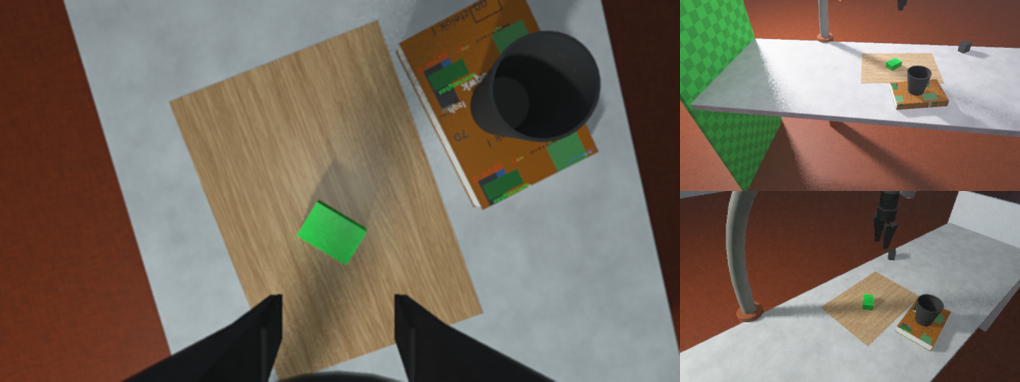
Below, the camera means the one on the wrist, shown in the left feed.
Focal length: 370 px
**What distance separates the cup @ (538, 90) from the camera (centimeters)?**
35.8 cm

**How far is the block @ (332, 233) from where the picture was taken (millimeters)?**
394 mm

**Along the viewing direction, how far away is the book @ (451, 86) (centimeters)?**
38.0 cm

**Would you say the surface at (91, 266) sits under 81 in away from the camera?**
yes

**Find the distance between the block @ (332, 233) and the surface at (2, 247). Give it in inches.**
51.1 in

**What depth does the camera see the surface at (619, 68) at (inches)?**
42.4 in

